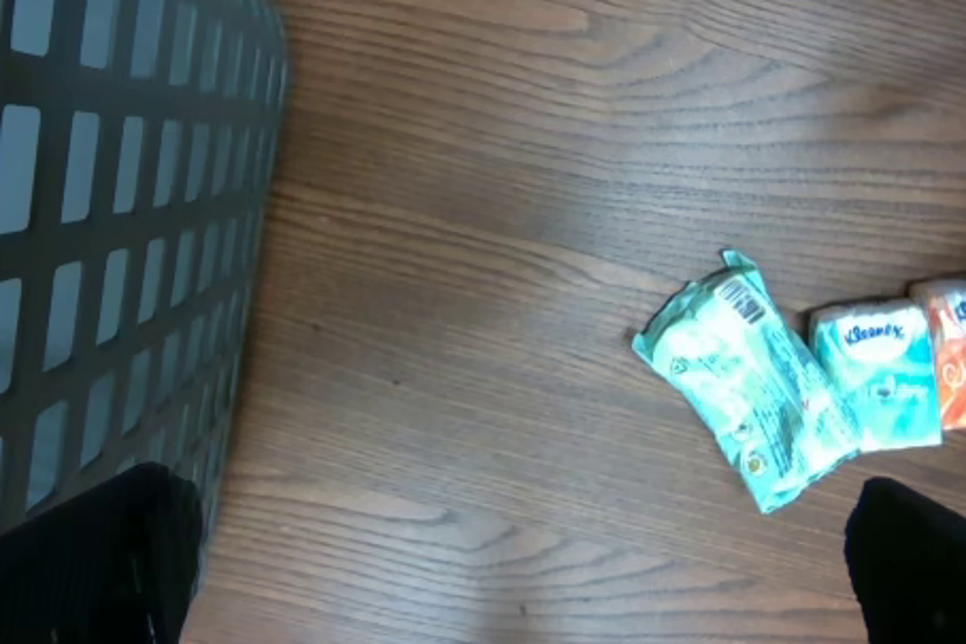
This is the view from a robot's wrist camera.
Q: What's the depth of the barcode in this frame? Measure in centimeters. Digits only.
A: 35.5
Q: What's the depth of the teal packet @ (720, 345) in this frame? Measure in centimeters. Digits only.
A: 35.7
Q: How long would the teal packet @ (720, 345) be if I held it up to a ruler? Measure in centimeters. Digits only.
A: 11.8
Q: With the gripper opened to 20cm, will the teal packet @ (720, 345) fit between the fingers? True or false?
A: True.
